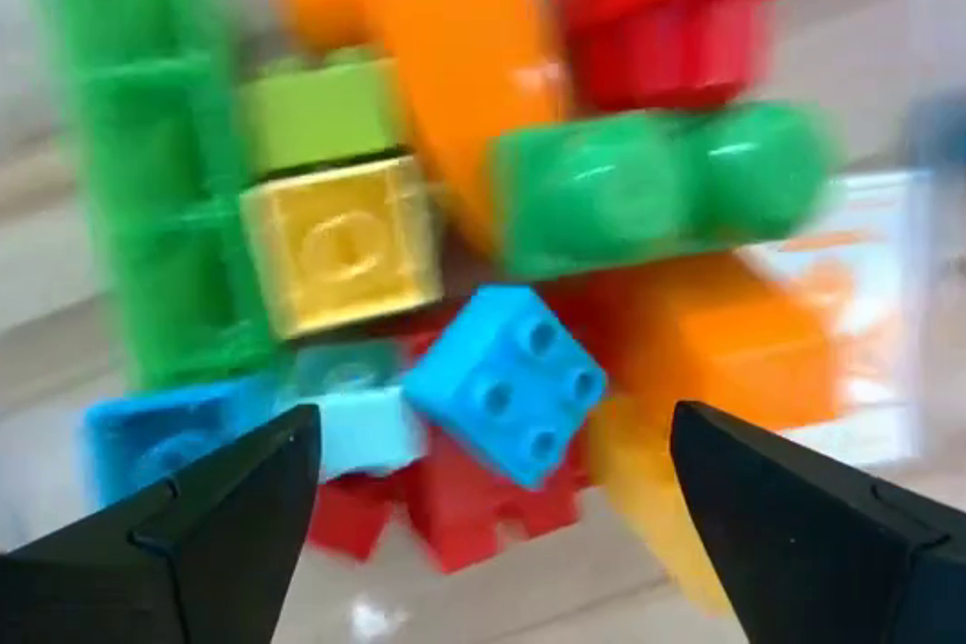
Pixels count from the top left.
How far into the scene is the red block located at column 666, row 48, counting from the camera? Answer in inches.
approximately 4.7 inches
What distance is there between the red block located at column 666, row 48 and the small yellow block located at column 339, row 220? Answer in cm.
approximately 7.6 centimeters
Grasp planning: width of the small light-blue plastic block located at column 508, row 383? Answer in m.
approximately 0.037 meters
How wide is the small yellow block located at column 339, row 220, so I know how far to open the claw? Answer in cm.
approximately 3.8 centimeters
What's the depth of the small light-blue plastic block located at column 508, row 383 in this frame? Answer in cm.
approximately 12.4 centimeters
